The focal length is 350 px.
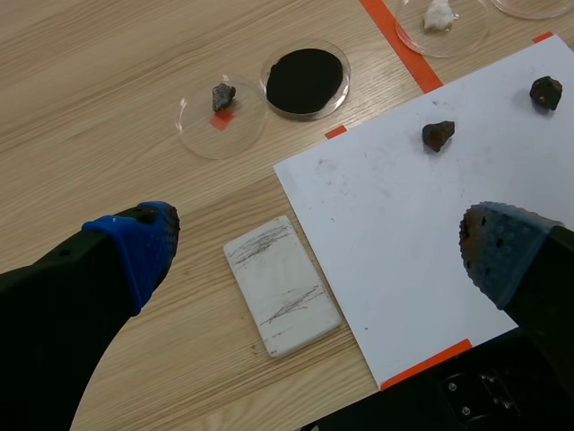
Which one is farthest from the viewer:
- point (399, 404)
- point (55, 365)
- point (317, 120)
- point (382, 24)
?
point (382, 24)

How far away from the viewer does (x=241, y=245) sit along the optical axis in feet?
0.997

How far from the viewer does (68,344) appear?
70 millimetres

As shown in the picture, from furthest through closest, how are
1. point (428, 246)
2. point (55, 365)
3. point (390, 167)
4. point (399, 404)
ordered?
point (390, 167)
point (428, 246)
point (399, 404)
point (55, 365)

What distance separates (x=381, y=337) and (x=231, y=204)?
172 millimetres

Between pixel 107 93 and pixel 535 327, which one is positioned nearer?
pixel 535 327

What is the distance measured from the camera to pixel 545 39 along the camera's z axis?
13.10 inches

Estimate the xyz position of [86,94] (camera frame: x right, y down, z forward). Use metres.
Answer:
(-0.226, -0.141, 0.388)

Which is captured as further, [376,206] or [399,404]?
[376,206]

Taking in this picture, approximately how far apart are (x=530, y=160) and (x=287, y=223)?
0.708 ft

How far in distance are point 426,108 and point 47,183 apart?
1.261 feet

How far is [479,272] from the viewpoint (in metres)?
0.098

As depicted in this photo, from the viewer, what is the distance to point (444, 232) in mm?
292

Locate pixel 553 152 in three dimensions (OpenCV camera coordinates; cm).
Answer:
(22.7, -6.0, 30.0)

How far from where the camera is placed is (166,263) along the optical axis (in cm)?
10.3

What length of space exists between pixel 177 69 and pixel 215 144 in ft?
0.354

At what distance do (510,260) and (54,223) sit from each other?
0.387m

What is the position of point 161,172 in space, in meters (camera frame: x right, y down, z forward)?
(-0.126, -0.048, 0.345)

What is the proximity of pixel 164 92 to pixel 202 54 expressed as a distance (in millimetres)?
59

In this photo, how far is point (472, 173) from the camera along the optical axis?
0.303m

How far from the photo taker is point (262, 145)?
33.9 cm

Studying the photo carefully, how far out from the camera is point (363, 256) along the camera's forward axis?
295mm

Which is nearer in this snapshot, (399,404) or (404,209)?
(399,404)
